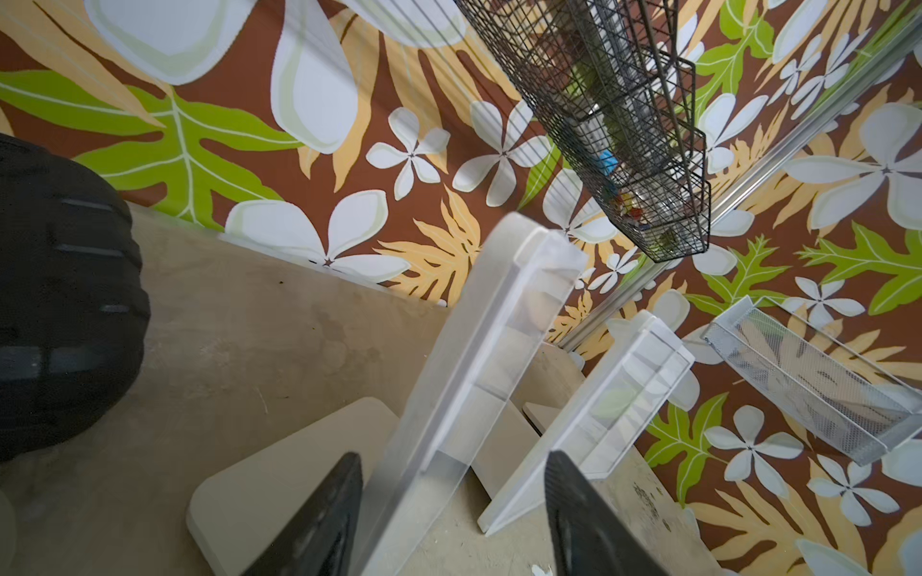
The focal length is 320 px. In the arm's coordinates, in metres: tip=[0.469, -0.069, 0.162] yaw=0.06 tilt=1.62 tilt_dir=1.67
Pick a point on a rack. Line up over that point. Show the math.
Rack: at (587, 56)
Going straight down, the gripper lands: below the picture
Offset right in the picture ≈ 0.014 m
Offset up in the picture ≈ 0.367 m
Picture right, in the arm's axes = (cos(yaw), sin(yaw)) = (cos(0.06), sin(0.06)) = (0.998, 0.060)
Picture up, in the arm's axes = (-sin(yaw), cos(yaw)) = (-0.060, 0.998)
Move = offset right × picture right + offset up × picture up = 0.014 × (0.998, 0.060) + 0.367 × (-0.060, 0.998) = (-0.008, 0.367) m
Goal = tip + move = (0.469, -0.069) + (-0.008, 0.367) = (0.461, 0.298) m
Length of the move = √((-0.008)² + 0.367²) = 0.367 m
Already lined up (within 0.02 m)? 0.367 ≥ 0.02, so no
